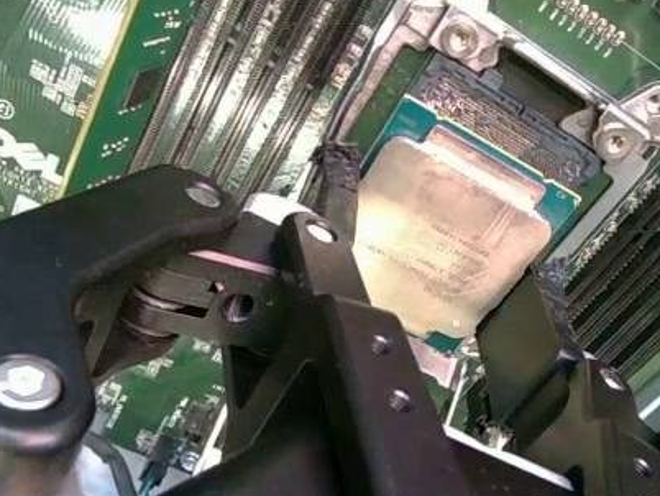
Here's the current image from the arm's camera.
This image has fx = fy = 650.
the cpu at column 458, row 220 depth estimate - 139 mm
